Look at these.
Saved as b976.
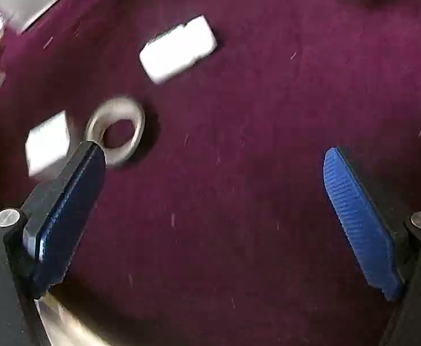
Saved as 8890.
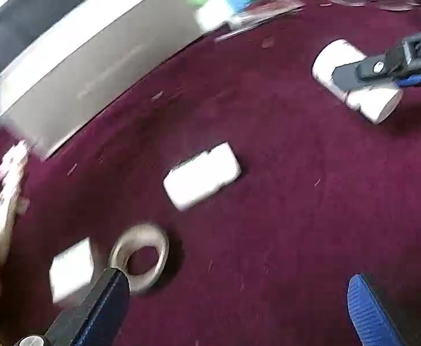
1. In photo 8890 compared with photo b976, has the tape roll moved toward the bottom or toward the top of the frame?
Toward the bottom.
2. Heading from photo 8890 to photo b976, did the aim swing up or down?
Down.
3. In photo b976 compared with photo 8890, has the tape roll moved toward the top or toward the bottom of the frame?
Toward the top.
